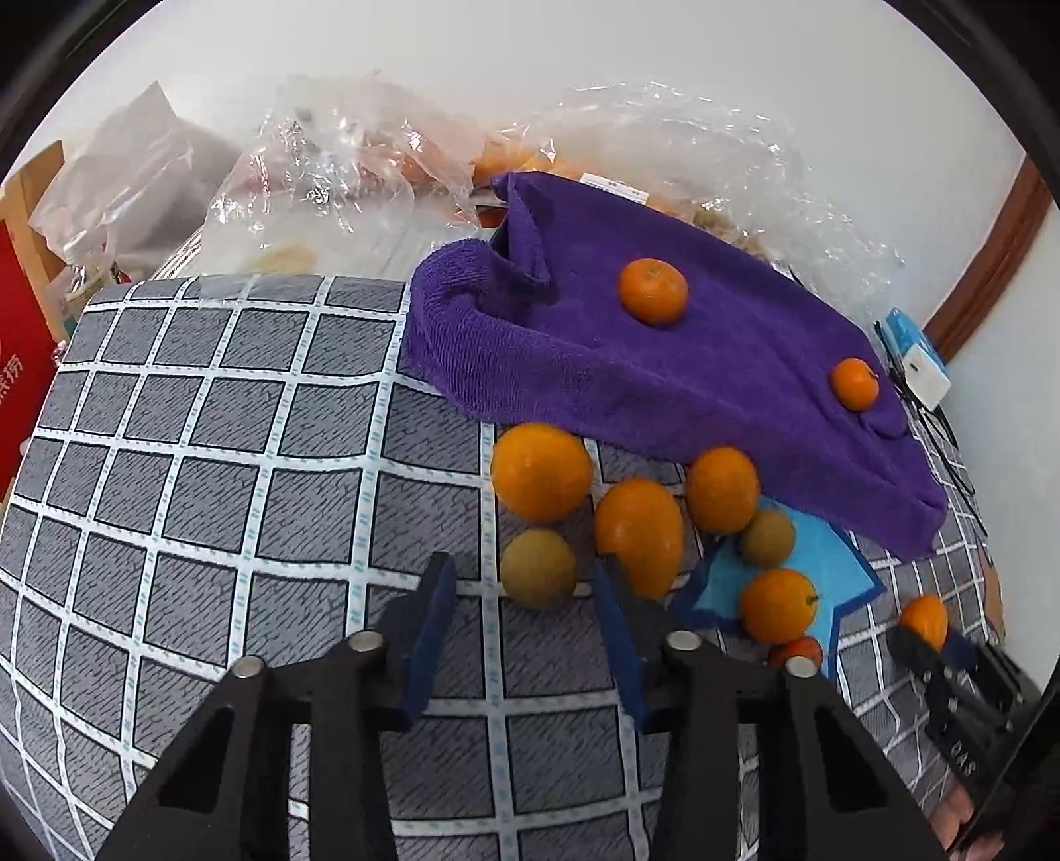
What's the depth to the yellow-green fruit, in cm?
Answer: 12
For a 1cm opening, is the yellow-green fruit narrow enough?
Answer: no
